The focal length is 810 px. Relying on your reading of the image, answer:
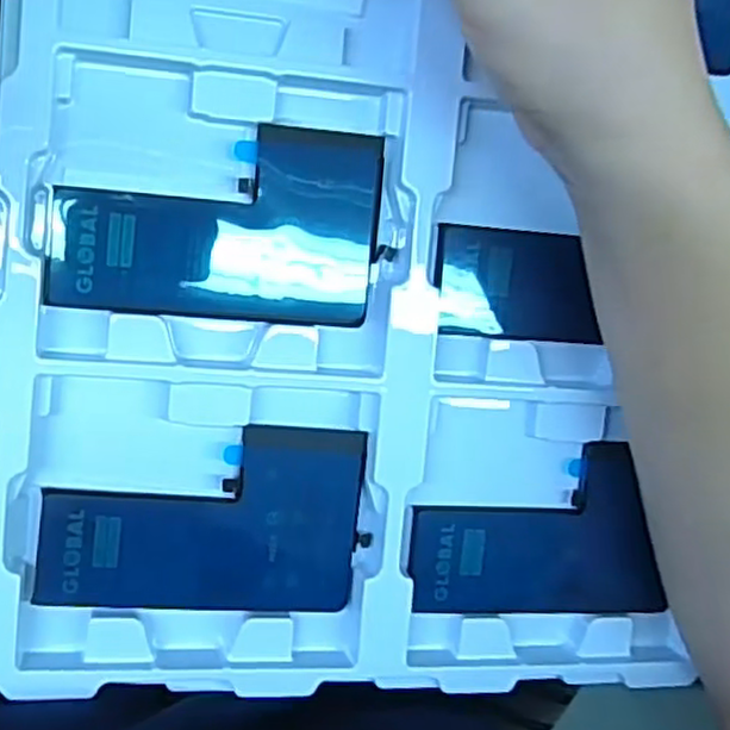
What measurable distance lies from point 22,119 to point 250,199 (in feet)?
0.26

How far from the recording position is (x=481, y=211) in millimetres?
292

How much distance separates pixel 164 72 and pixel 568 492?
212mm

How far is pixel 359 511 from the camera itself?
295 mm

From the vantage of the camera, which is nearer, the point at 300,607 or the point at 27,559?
the point at 27,559

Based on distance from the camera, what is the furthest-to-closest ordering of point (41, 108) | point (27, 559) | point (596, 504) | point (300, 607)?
point (596, 504)
point (300, 607)
point (27, 559)
point (41, 108)

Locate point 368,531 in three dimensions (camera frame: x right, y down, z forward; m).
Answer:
(0.000, 0.059, 0.298)

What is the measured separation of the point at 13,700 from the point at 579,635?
20.8 cm

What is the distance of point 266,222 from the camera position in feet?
0.89

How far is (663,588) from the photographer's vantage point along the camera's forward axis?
12.72 inches

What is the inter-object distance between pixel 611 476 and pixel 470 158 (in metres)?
0.13

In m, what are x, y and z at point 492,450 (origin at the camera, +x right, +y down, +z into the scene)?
(0.045, 0.031, 0.312)

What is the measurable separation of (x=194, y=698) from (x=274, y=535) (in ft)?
0.20

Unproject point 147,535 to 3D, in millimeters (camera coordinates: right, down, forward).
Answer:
(-75, 58, 269)

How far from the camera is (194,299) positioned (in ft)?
0.87

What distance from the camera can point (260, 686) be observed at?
0.929 ft

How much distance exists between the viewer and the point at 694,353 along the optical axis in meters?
0.27

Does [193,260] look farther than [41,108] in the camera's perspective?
Yes

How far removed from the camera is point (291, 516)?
28.5 cm

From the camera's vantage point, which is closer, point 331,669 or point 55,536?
point 55,536

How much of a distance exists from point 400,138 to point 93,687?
0.694ft

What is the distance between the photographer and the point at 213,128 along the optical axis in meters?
0.26

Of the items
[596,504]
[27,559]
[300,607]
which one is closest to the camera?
[27,559]
